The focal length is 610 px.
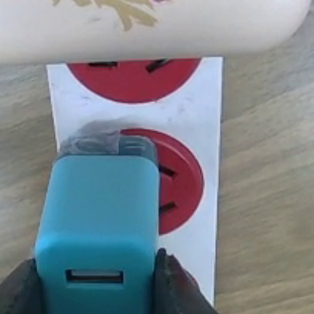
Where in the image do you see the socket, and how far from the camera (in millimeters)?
[136, 81], 164 millimeters

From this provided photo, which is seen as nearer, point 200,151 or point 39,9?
point 39,9

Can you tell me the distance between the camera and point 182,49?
0.321 feet

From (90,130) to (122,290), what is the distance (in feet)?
0.188

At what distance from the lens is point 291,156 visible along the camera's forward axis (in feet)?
0.708

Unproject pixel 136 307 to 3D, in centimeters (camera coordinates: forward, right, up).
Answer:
(13.4, -0.5, -3.4)

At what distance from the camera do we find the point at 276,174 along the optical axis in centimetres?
21.9

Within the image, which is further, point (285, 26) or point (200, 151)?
point (200, 151)

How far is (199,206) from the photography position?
0.182 meters

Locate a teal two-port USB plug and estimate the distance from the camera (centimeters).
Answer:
[96, 268], 13.0 centimeters

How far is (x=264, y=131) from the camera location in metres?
0.213

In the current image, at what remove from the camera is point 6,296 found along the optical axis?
0.113 metres

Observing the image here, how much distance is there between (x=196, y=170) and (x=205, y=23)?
84 millimetres

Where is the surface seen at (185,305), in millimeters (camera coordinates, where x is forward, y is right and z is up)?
(109, 5, -27)

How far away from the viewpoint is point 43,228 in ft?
0.431

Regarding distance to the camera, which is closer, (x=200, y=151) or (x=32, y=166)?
(x=200, y=151)

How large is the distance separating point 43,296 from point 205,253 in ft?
0.232

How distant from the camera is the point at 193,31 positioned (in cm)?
9.5

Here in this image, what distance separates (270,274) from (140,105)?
101 millimetres
